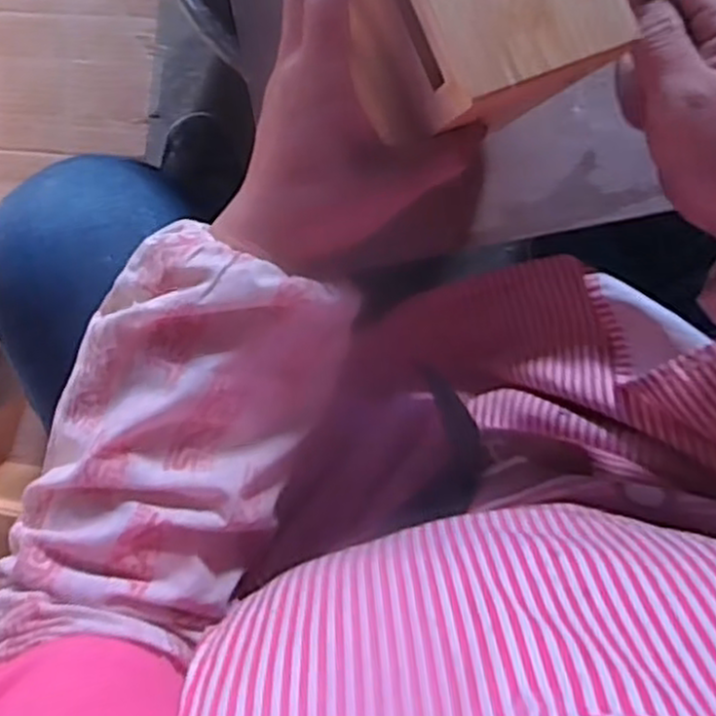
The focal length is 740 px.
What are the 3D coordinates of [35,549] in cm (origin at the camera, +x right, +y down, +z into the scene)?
(-14.8, 8.5, 34.4)

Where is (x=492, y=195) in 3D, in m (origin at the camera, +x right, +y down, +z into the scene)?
(0.079, -0.101, 0.459)

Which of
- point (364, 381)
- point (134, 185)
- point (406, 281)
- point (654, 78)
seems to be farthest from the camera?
point (406, 281)

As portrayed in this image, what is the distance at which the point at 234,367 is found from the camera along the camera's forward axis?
0.342 m

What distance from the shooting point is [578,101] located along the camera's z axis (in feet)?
1.447

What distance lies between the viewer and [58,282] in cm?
37.5

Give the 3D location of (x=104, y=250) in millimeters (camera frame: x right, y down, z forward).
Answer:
(-140, -58, 388)

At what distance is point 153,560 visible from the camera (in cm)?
35.1

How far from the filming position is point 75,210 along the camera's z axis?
0.381 m

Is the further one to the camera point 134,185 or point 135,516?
point 134,185

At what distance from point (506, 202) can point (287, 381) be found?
7.33 inches

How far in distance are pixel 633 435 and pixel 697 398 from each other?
0.044 m

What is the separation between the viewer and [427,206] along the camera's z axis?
444mm

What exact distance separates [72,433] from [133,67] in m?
0.466

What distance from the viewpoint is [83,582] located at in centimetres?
34.1

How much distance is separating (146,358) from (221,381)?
3.8 cm

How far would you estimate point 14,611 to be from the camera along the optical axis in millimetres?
339

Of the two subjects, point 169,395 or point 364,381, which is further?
point 364,381

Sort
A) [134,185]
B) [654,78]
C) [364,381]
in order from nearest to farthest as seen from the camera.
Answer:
[654,78], [134,185], [364,381]

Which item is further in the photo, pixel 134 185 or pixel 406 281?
pixel 406 281

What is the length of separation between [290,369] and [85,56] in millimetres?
505

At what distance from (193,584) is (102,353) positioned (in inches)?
4.37

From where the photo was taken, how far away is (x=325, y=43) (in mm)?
300
